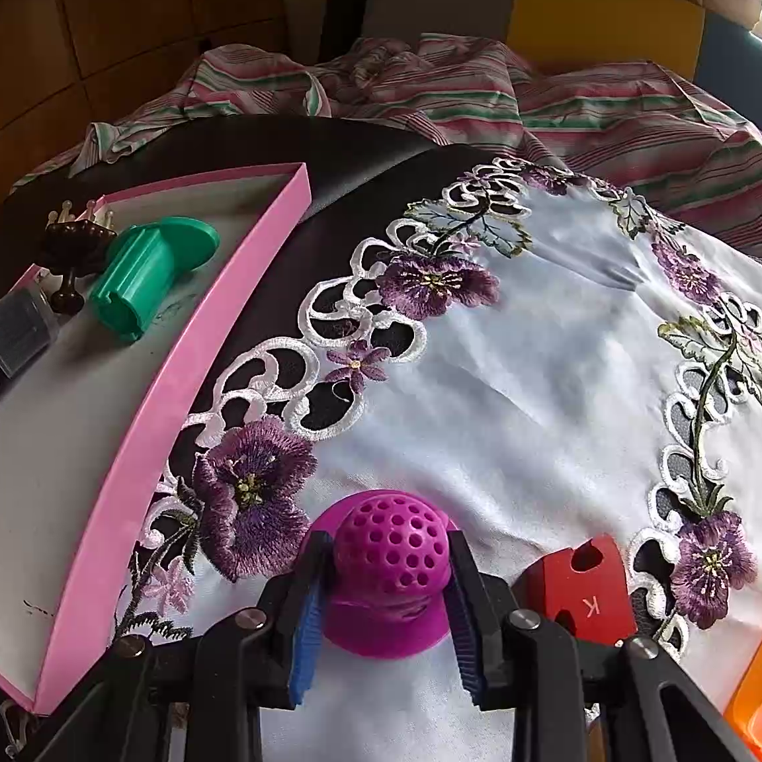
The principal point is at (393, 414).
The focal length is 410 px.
In the camera's frame, with x right, y up, z backward, what is the (x, y, z) position of the purple perforated dome in centimetres?
Answer: (0.1, -3.5, -9.4)
